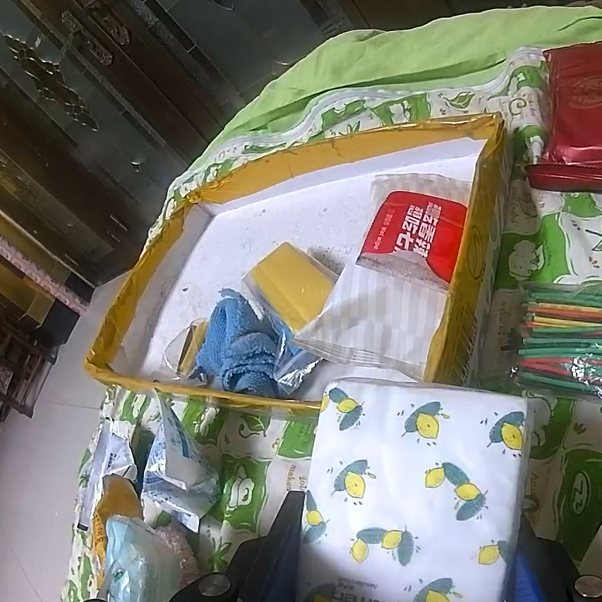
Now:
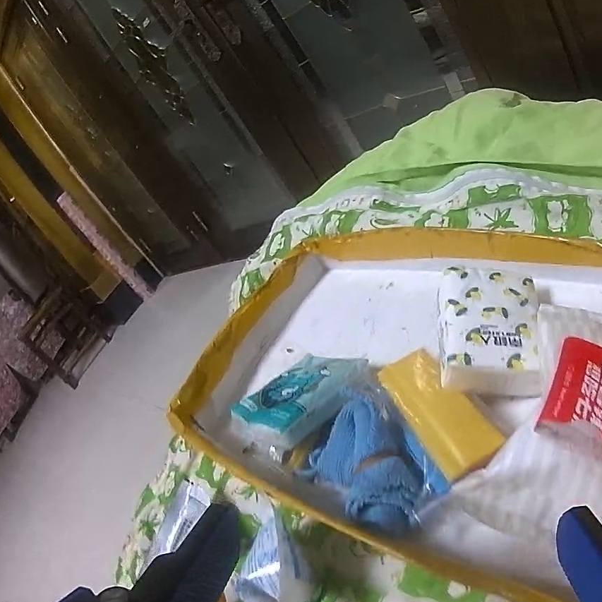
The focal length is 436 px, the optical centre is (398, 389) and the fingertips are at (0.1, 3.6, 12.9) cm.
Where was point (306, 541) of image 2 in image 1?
[206, 440]
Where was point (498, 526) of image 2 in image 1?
[343, 361]
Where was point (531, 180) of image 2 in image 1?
[375, 93]
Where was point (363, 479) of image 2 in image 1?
[230, 354]
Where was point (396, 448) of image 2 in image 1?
[261, 327]
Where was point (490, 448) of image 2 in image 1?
[326, 294]
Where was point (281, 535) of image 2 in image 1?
[169, 421]
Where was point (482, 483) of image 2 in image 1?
[320, 324]
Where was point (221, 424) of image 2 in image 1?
[134, 367]
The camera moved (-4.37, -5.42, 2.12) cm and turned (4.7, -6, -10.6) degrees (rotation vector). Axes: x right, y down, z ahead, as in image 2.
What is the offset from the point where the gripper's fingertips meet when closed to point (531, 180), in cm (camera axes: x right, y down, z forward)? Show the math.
Match in image 1: (375, 93)
Lens distortion: too large to triangulate
Depth by eye ~ 28.4 cm
Right of the camera ~ 9.8 cm
Down from the camera ~ -15.4 cm
Offset = (right, down, depth) - fingertips = (9.8, -15.4, 28.4) - (0.1, 3.6, 12.9) = (9.7, -19.0, 15.5) cm
Would the fingertips close on that exact spot? no
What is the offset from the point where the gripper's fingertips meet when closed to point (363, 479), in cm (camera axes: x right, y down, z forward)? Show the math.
Match in image 1: (230, 354)
Lens distortion: small
Corrected for the turn = (230, 354) rotated by (-4.7, 6, 10.6) degrees = (287, 365)
Disparity in y = 365 - 479 = -114 px
Pixels from centre = 365 - 389 = -24 px
Depth = (focal length * move down - pixels from centre * move ahead) / disparity = (436 * (-5.42) - (-24) * 2.12) / (-114) = (-2363.12 - (-50.88)) / (-114) = -2312.24 / (-114) = 20.3 cm
Right of the camera = (x - centre x) * depth / focal length = (363 - 398) * 20.3 / 436 = -1.6 cm
Down from the camera = (y - centre y) * depth / focal length = (479 - 389) * 20.3 / 436 = 4.2 cm
Offset = (right, down, depth) - fingertips = (-1.6, 4.2, 20.3) - (0.1, 3.6, 12.9) = (-1.7, 0.6, 7.4) cm
Would the fingertips close on that exact spot? no
